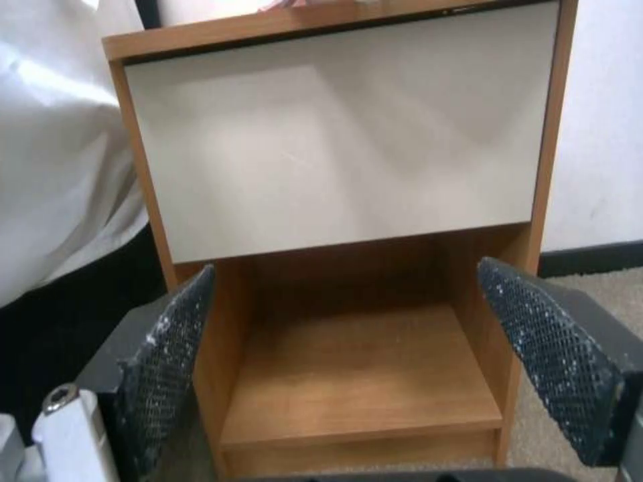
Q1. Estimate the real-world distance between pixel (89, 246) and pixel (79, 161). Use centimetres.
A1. 6.7 cm

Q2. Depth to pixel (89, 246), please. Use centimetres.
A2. 34.1 cm

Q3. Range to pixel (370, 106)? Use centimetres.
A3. 28.8 cm

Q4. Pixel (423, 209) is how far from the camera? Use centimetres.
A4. 32.0 cm

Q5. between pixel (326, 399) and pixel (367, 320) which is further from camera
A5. pixel (367, 320)

